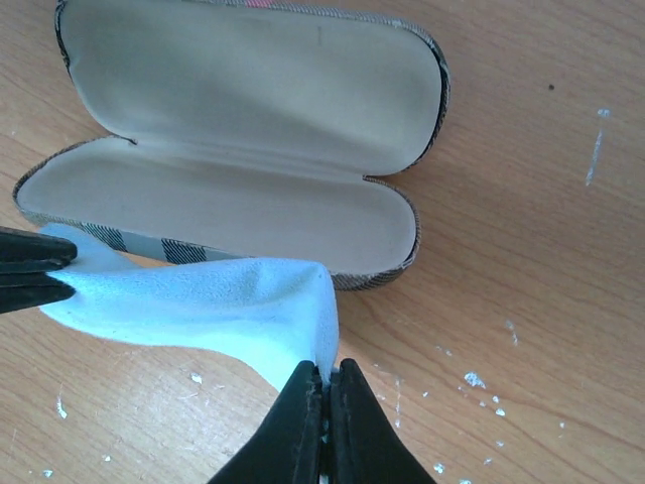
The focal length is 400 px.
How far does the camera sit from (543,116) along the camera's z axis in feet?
0.550

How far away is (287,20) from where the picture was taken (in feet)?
0.465

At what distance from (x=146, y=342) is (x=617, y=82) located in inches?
8.01

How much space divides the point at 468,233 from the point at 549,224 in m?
0.034

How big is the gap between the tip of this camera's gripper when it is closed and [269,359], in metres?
0.020

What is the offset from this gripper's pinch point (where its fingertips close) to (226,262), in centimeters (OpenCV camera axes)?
(-2.6, -2.7, 0.3)

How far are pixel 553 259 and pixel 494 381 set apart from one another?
2.24 inches

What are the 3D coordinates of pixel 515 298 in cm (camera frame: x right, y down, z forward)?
(8.1, 2.5, 16.5)

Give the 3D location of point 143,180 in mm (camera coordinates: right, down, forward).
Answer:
(-78, -26, 170)

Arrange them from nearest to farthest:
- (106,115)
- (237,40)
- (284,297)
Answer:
(284,297) < (237,40) < (106,115)

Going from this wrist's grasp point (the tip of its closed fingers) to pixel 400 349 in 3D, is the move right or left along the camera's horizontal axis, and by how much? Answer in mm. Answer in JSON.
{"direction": "right", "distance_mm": 32}

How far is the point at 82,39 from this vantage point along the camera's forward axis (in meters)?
0.163

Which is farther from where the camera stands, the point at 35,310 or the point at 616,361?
the point at 35,310

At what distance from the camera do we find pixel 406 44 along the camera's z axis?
0.436ft

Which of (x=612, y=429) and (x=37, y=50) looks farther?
(x=37, y=50)

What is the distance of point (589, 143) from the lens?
164 mm

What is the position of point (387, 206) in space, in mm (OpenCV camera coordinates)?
(26, -14, 159)

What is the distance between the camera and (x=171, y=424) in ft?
0.602

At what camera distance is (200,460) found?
0.181 metres

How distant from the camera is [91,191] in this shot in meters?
0.163

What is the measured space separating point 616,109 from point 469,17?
74mm

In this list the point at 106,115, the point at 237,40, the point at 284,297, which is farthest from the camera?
the point at 106,115

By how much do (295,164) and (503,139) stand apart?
0.297 ft

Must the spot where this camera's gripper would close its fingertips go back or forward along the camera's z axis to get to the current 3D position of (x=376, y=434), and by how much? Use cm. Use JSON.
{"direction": "back", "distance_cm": 3.6}

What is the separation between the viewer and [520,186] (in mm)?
167

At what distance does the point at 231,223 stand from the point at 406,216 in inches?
2.69
